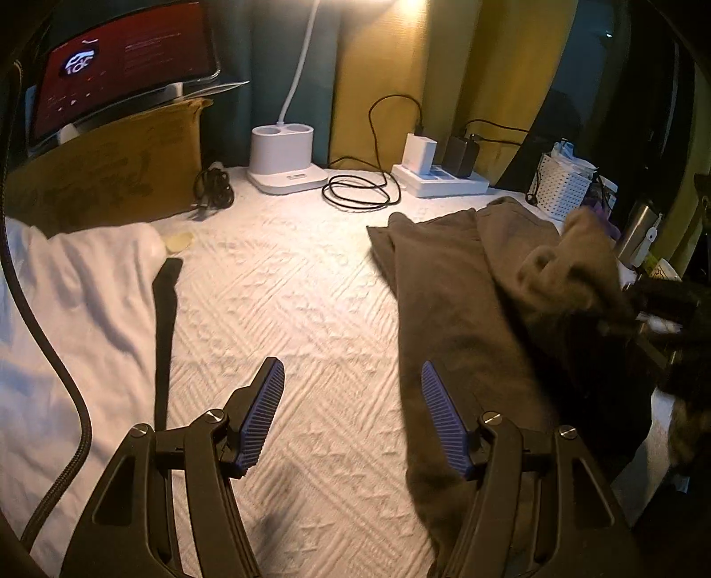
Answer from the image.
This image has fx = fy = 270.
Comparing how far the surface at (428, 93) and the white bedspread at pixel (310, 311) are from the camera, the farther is the surface at (428, 93).
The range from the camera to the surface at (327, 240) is 10.5 inches.
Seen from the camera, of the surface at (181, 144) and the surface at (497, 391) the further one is the surface at (181, 144).
